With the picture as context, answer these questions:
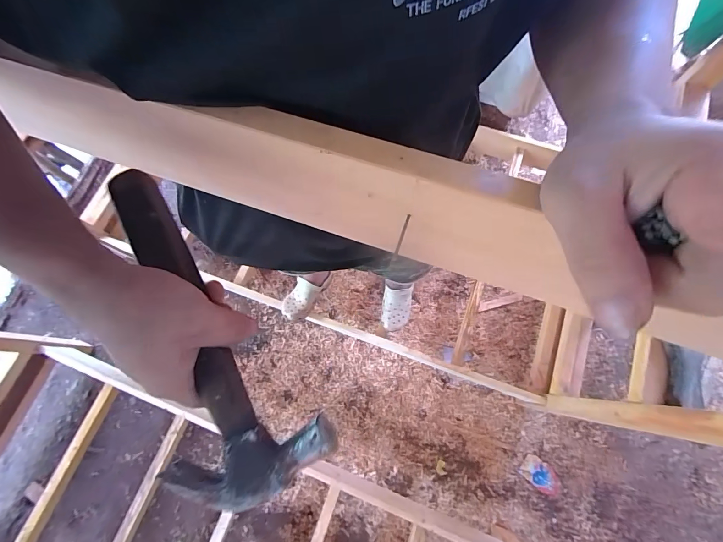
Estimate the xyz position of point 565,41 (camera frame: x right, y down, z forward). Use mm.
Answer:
(151, -170, 253)

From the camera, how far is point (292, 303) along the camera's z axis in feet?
4.12

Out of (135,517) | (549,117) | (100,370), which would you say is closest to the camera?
(135,517)

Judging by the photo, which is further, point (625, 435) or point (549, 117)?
point (549, 117)

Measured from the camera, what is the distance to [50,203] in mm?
252

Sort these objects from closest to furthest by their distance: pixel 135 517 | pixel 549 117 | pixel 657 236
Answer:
pixel 657 236 → pixel 135 517 → pixel 549 117

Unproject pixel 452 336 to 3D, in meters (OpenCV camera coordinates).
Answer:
(0.395, 0.283, 1.489)

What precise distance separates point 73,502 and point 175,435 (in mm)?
568

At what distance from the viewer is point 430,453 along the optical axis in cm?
137.4

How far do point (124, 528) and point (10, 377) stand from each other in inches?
25.79

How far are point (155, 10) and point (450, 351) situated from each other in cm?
146.7

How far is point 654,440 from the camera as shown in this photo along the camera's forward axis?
140.3 cm

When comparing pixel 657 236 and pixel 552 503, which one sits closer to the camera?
pixel 657 236

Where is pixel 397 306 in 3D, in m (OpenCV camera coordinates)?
(0.135, 0.135, 1.289)

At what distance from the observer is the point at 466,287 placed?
1.55m

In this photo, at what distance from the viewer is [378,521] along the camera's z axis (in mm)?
1312

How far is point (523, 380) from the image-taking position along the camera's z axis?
1.45 m

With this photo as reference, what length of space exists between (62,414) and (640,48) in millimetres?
1962

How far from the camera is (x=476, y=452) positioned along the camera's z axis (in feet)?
4.51

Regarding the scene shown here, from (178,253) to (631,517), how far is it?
1815 mm

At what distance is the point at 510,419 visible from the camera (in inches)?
55.38

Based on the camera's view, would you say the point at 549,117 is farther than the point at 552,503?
Yes

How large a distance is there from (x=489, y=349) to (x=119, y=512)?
1.56 metres
